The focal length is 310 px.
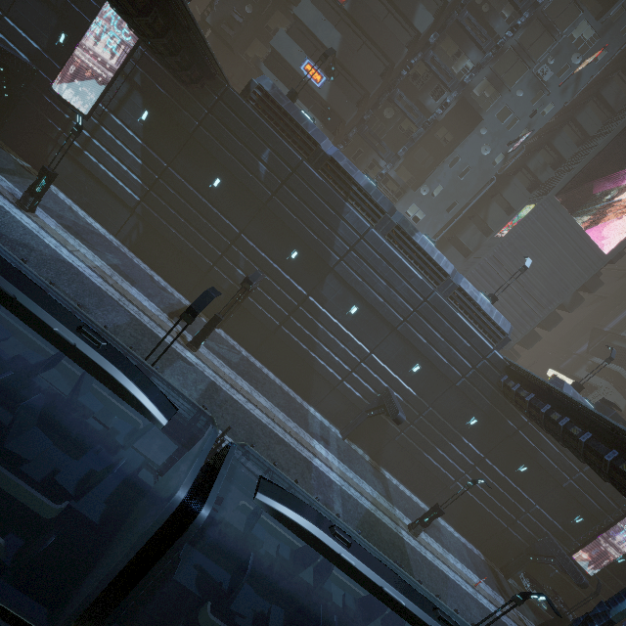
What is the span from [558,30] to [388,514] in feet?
139

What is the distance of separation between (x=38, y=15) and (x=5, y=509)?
26.4 m

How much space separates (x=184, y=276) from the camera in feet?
69.6

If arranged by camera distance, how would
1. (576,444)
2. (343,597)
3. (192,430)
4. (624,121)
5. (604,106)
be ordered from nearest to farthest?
(343,597)
(192,430)
(576,444)
(624,121)
(604,106)

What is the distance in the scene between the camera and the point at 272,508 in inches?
210

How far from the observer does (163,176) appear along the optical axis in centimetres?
1970

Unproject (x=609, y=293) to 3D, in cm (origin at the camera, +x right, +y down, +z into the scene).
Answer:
(4956, -318, 5225)

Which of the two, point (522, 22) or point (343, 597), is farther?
point (522, 22)

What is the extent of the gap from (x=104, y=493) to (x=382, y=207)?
64.6 ft

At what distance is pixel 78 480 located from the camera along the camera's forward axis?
4867 millimetres

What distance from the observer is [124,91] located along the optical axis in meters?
18.9

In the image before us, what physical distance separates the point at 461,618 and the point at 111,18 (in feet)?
126

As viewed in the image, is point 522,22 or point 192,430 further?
point 522,22

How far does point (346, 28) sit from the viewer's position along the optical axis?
26.4 m

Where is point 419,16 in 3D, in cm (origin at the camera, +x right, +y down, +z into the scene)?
(875, -2447, 2580)

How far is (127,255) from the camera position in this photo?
20.1 metres

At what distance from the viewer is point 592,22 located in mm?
28188

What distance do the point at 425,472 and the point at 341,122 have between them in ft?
99.5

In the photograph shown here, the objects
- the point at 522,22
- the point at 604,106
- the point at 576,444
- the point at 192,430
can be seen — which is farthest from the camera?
the point at 604,106

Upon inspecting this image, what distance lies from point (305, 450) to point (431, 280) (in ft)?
44.8

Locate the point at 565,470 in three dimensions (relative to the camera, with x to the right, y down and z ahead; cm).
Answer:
(1896, 1184, 2347)

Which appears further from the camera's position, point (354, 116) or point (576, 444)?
point (354, 116)

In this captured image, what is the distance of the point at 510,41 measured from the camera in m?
28.6
